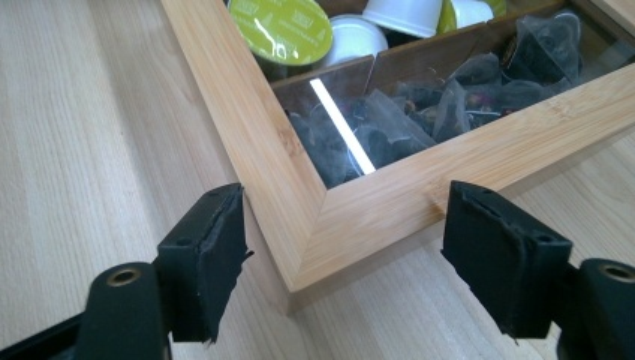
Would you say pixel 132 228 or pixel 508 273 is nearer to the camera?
pixel 508 273

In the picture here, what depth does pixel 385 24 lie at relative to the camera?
182 mm

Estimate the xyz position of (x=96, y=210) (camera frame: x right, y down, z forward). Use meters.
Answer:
(-0.122, 0.017, 0.179)

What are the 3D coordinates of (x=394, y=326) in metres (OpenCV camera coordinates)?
(0.040, 0.076, 0.168)

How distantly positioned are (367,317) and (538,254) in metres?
0.12

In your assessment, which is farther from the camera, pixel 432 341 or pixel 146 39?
pixel 146 39

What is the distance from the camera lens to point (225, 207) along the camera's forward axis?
0.08 m

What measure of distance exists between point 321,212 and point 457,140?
0.06m

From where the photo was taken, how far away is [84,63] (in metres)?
0.22

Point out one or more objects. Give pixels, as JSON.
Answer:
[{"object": "glass", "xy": [340, 125]}]

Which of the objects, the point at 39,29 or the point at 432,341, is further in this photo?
the point at 39,29

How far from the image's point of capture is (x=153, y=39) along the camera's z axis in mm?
238

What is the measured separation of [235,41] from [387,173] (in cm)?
8.6

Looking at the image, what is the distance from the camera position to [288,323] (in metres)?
0.16

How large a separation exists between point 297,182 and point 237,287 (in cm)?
8.5

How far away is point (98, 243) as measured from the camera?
6.74 inches

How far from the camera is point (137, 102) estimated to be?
0.697ft

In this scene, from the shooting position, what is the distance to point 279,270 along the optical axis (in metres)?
0.10
